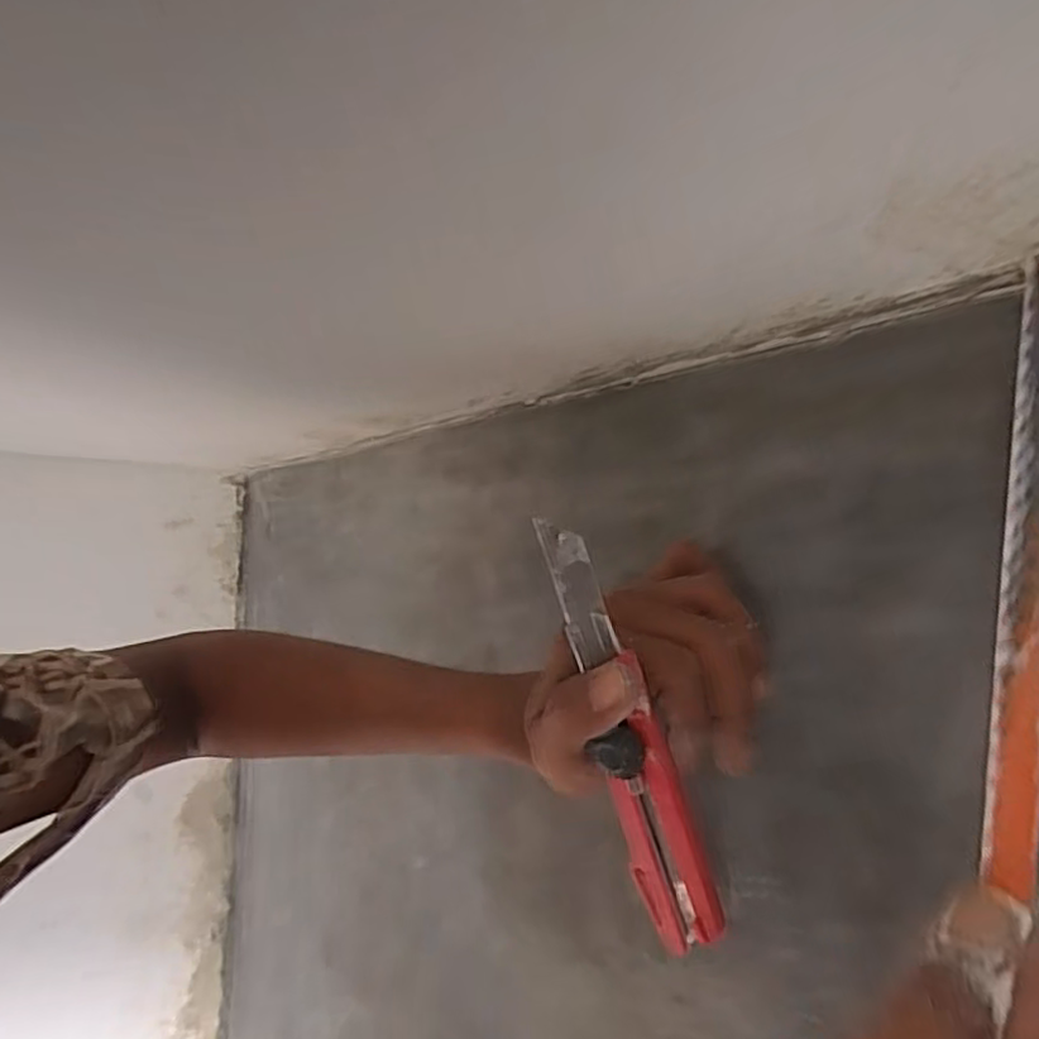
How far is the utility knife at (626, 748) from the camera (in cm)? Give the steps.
Opposite edges: (545, 520), (698, 945)
True size parallel to the image plane ~ 16.9 cm
Size in the image = sqrt((698 - 545)**2 + (945 - 520)**2) = 452 px
Focal length ~ 750 px
Depth = focal length * true size / size in the image = 750 * 16.9 / 452 = 28.0 cm
